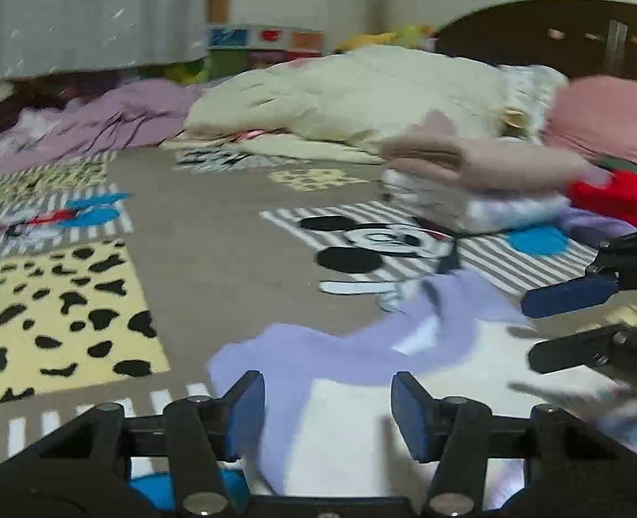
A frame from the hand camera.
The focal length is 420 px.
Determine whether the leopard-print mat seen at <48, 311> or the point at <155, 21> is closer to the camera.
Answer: the leopard-print mat seen at <48, 311>
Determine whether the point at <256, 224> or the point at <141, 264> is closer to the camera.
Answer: the point at <141, 264>
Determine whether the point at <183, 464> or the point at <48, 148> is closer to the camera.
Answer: the point at <183, 464>
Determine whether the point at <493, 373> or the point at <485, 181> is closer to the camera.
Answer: the point at <493, 373>
